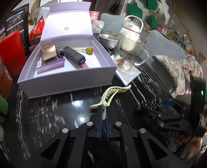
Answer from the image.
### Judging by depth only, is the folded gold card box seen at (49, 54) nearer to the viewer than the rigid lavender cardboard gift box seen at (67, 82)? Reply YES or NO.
NO

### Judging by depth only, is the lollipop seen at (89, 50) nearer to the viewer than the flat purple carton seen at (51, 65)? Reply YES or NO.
NO

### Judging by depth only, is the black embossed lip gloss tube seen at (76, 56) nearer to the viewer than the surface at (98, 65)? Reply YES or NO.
YES

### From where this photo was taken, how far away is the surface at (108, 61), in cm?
19.5 cm

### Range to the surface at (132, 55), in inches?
7.6 in

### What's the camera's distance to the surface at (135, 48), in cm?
17.5 cm

